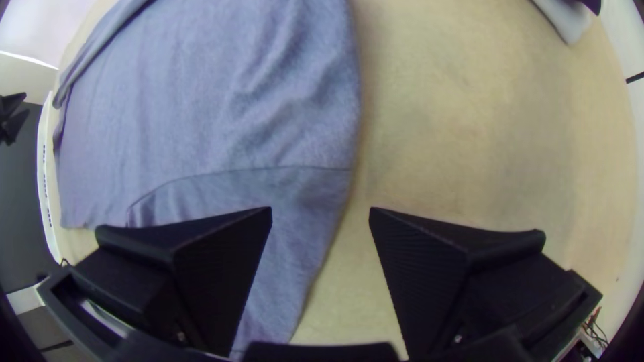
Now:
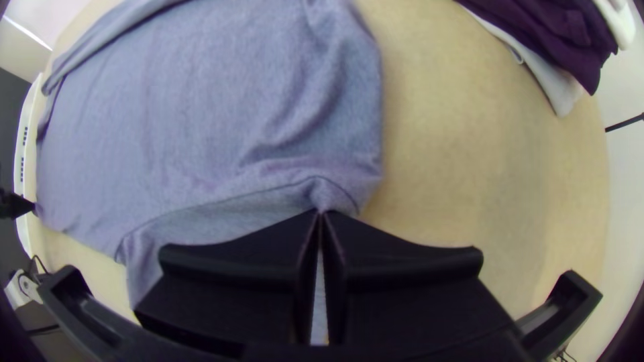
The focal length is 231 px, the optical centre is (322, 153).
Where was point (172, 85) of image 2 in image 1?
[162, 62]
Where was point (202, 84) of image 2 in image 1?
[186, 54]
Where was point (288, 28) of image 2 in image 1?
out of view
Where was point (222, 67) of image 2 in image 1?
[203, 35]
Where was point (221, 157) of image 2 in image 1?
[205, 117]
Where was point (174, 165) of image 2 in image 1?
[166, 134]
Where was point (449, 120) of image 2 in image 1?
[439, 47]
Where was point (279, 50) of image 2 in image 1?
[253, 8]
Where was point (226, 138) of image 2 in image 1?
[209, 98]
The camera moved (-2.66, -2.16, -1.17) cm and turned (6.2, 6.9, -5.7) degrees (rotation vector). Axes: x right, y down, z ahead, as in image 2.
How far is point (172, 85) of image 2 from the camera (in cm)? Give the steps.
Match in image 1: (162, 62)
Lens distortion: too large to triangulate
Depth by eye ~ 16.1 cm
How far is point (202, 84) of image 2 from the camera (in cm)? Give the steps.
Match in image 1: (186, 54)
Lens distortion: too large to triangulate
Depth by eye ~ 15.8 cm
